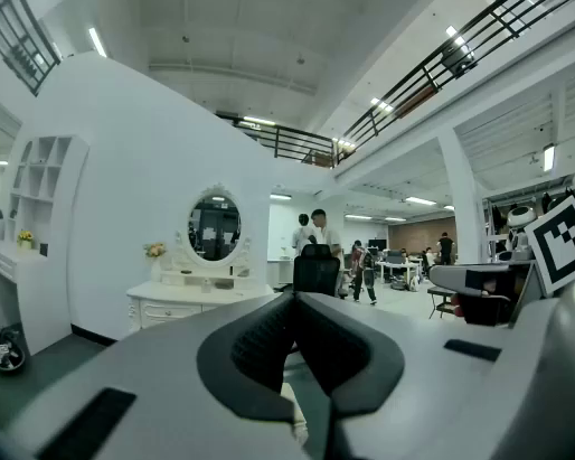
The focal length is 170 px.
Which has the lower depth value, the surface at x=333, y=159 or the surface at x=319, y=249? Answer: The surface at x=319, y=249.
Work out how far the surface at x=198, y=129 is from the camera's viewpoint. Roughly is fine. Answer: 1.4 m.
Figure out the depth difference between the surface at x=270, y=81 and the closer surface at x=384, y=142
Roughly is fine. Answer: 1.6 m.
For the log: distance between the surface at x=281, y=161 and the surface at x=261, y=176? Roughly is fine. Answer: 2.1 m.
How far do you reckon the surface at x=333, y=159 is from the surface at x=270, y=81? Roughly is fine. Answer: 3.1 m.
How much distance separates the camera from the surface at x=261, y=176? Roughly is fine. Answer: 1.6 m.
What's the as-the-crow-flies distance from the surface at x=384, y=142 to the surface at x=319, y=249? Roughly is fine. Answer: 2.1 m.
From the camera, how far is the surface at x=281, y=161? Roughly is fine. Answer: 3.5 m.
